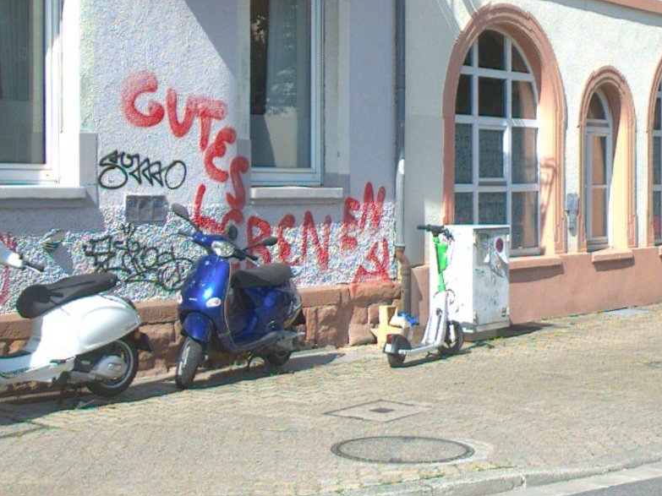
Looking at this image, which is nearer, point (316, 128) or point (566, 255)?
point (316, 128)

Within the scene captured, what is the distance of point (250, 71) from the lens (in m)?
12.0

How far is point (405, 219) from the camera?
44.7ft

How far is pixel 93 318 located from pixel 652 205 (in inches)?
413

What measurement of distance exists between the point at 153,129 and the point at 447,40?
427cm

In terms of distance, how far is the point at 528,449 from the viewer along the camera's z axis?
327 inches

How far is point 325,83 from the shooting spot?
13.1 metres

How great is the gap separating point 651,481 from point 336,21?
6589mm

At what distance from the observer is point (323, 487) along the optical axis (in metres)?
7.32

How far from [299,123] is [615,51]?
18.6 feet

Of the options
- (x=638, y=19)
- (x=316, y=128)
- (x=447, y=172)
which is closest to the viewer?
(x=316, y=128)

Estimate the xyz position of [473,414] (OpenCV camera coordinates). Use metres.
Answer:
(1.00, 1.11, 9.59)

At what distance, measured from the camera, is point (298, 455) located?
8214 mm

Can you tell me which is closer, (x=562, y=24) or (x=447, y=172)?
(x=447, y=172)

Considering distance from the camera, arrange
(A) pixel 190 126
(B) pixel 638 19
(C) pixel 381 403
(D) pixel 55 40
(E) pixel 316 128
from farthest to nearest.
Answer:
(B) pixel 638 19
(E) pixel 316 128
(A) pixel 190 126
(D) pixel 55 40
(C) pixel 381 403

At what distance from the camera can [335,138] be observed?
42.8ft

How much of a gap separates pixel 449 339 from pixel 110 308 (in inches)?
156

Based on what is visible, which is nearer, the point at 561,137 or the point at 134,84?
the point at 134,84

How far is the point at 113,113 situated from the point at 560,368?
4.24 meters

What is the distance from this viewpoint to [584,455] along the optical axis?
8211 millimetres

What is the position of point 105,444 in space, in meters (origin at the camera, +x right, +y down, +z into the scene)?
(-1.36, 1.14, 8.48)

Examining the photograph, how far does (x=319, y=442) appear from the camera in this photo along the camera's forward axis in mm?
8540

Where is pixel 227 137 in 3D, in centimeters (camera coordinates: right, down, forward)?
(-88, -90, 1182)
